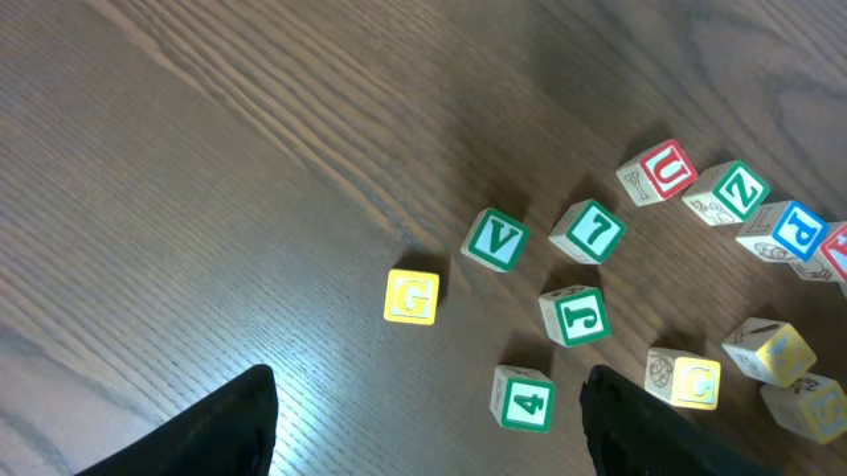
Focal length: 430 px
> If this photo were mirrored left-to-right, would the yellow-faced cube at (413,284) then appear to the left of the yellow block at (698,370)?
no
> A robot computes the horizontal offset from the yellow block at (698,370) to the small wooden cube at (524,389) in image pixels, with x increasing rightward. Is that offset negative or positive?
negative
> If the gripper sweeps from the far left of the camera view to the far right, does it pass the green-faced letter cube at (589,230) before or after passing its current position?
after
> Sweeping your eyes across from the left edge, would the green-faced letter cube at (589,230) be seen before or after the midpoint?
after
